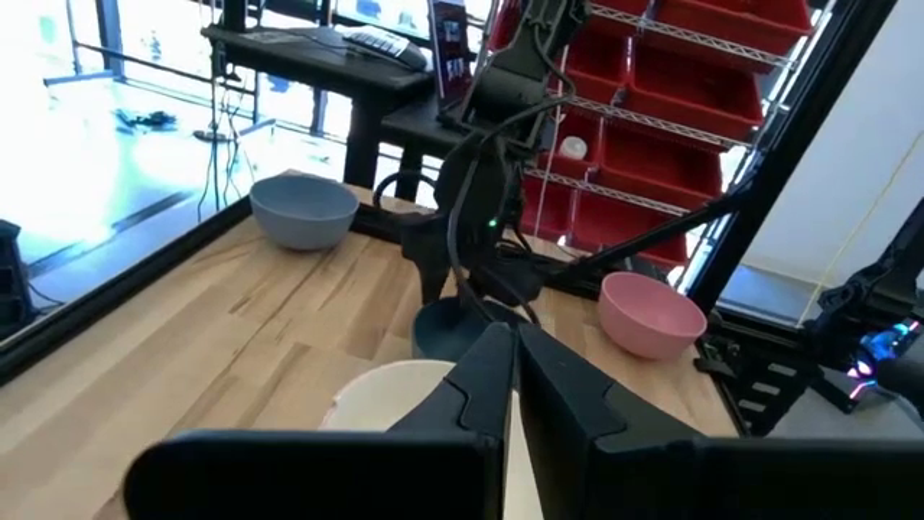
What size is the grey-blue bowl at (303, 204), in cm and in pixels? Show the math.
Physical size ~ 13.1 cm
Edges: (251, 204), (351, 220)
Size in pixels = sqrt((351 - 251)**2 + (220 - 204)**2) = 101 px
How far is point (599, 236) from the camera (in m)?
2.205
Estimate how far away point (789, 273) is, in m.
2.969
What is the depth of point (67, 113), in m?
2.934
